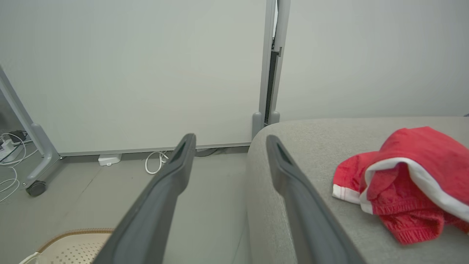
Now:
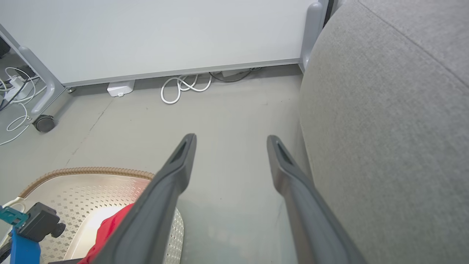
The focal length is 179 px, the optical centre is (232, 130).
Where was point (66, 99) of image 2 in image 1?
[56, 165]
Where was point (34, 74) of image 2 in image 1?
[25, 139]
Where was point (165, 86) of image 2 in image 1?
[148, 158]
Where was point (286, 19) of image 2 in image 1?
[240, 119]
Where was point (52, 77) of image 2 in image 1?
[52, 148]
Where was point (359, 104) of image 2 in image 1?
[256, 191]
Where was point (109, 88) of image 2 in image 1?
[100, 159]
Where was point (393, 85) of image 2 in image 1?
[263, 185]
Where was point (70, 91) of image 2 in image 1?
[61, 158]
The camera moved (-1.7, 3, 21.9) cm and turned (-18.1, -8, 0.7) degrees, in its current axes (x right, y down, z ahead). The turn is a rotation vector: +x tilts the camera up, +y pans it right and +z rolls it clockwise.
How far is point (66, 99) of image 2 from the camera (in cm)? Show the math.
Same point in image 1: (56, 165)
Lens distortion: too large to triangulate
Depth by eye ≈ 75.3 cm
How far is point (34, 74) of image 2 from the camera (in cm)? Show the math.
Same point in image 1: (25, 139)
Lens distortion: too large to triangulate
Depth by eye ≈ 91.0 cm
